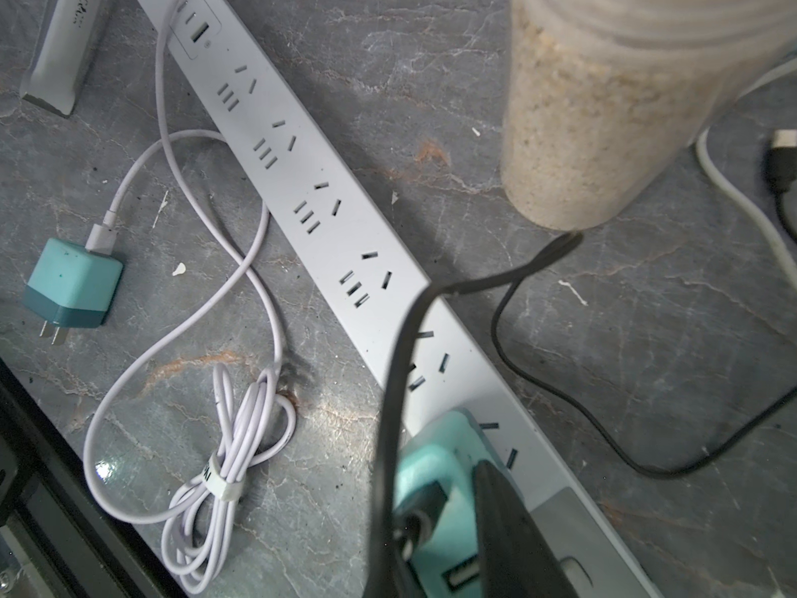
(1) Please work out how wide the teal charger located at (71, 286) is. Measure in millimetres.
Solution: 49 mm.
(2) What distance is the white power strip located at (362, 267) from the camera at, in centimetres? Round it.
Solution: 17 cm.
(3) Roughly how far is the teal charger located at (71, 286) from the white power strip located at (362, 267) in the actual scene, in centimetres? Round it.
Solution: 17 cm.
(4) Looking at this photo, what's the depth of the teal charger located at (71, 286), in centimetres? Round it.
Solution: 19 cm.
